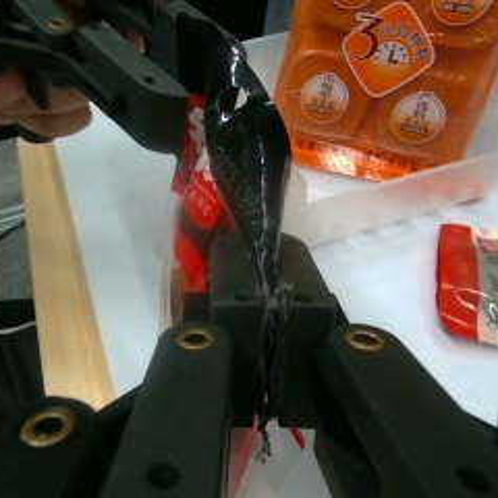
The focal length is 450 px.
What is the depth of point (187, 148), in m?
0.128
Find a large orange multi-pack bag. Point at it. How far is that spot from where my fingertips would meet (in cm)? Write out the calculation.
Where the fingertips would meet: pixel (244, 274), depth ≈ 11.2 cm
Large orange multi-pack bag: pixel (391, 67), depth ≈ 31.2 cm
Forward = object depth - fingertip depth = 31.2 - 11.2 = 20.0 cm
Right of the fingertips ≈ 11.8 cm
Down from the fingertips ≈ -13.2 cm
Total distance = sqrt(forward^2 + right^2 + down^2) = sqrt(20.0^2 + 11.8^2 + (-13.2)^2) = 26.7 cm
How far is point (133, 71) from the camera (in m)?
0.105
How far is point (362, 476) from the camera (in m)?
0.064
